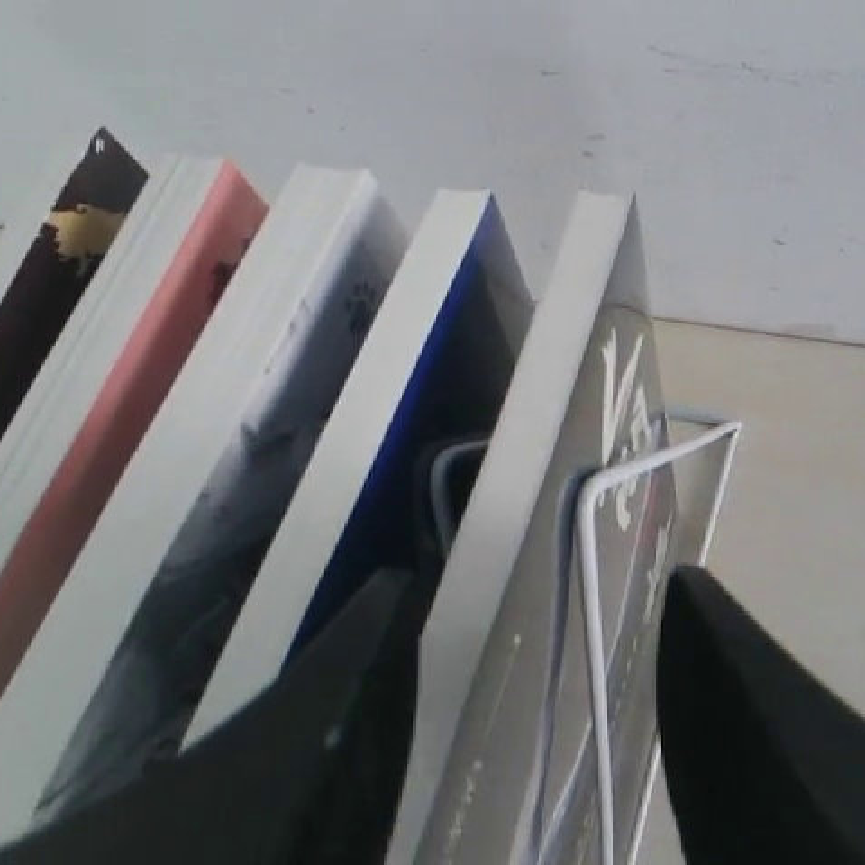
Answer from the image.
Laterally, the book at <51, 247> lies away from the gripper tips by 4.8 in left.
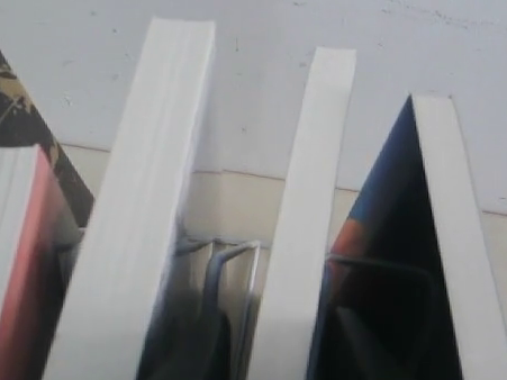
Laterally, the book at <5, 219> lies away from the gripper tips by 2.3 in left.
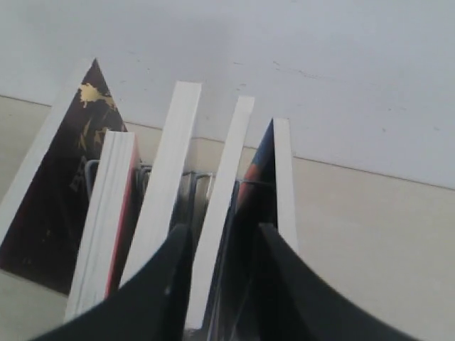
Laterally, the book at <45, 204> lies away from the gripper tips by 4.3 in left.
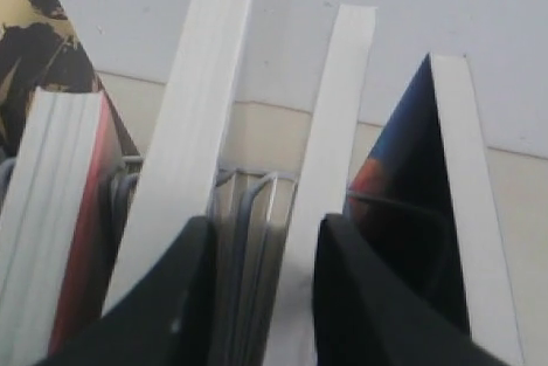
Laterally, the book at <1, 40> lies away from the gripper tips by 3.3 in left.
